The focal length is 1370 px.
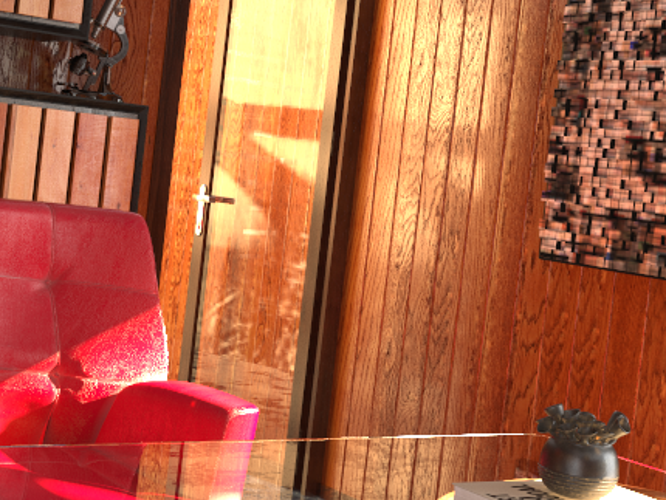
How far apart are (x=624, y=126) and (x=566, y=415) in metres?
1.82

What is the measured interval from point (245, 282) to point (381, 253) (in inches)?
25.3

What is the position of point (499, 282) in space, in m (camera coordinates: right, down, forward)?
(0.47, 0.09, 3.92)

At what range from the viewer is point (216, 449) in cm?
214

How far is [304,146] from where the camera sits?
463 centimetres

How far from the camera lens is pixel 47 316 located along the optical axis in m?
2.76

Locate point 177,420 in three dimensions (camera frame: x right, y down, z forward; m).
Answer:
(-0.28, 0.31, 2.50)

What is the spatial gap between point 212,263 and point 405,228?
0.93 metres

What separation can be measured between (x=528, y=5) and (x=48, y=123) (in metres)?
1.39

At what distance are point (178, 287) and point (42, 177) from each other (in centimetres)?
191

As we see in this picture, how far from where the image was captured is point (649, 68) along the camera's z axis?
342cm

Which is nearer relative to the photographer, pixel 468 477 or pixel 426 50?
pixel 468 477

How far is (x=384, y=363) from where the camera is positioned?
433cm

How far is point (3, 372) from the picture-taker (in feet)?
8.93

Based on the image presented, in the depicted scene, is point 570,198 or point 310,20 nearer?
point 570,198

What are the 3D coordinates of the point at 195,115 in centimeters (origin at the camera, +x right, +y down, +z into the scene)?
(-54, -53, 540)

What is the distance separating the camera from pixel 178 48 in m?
4.08

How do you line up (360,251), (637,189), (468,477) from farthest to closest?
(360,251) > (637,189) > (468,477)

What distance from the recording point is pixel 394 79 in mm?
4372

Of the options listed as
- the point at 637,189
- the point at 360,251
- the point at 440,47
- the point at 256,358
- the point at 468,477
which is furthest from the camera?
the point at 256,358

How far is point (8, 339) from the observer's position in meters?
2.73

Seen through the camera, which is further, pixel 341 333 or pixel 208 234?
pixel 208 234

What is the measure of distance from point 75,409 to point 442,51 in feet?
6.28
